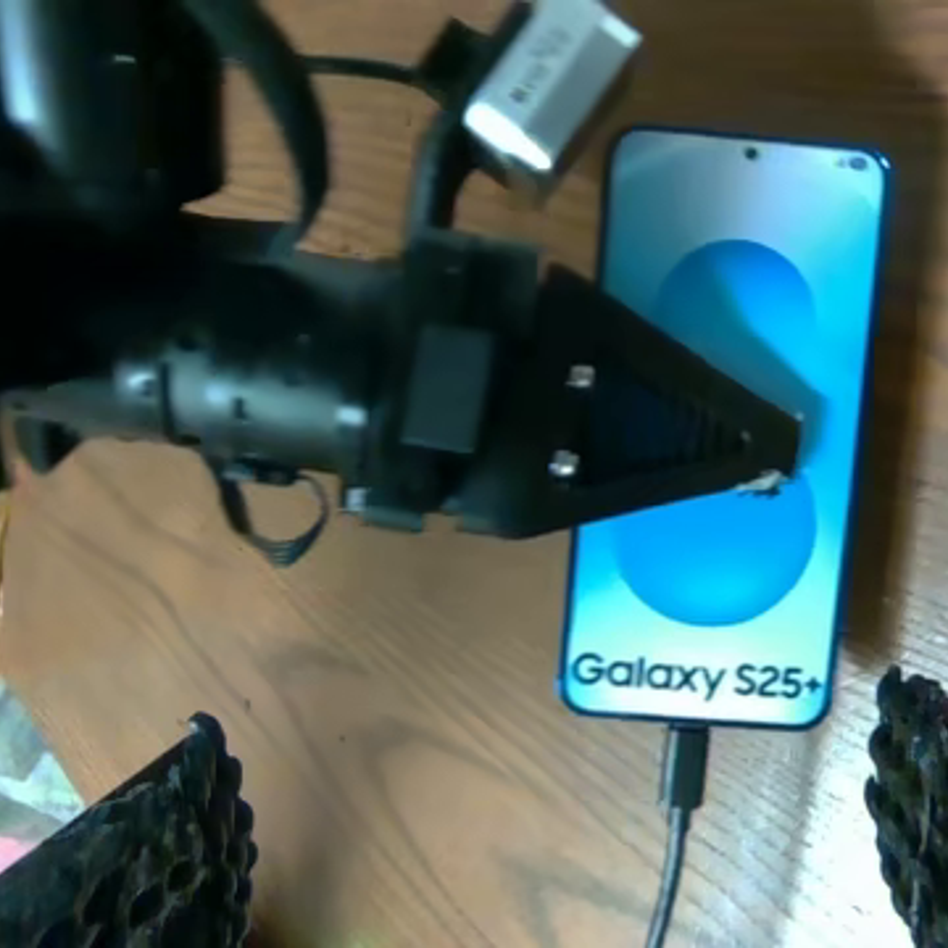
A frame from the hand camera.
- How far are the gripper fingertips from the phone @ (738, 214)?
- 167 mm
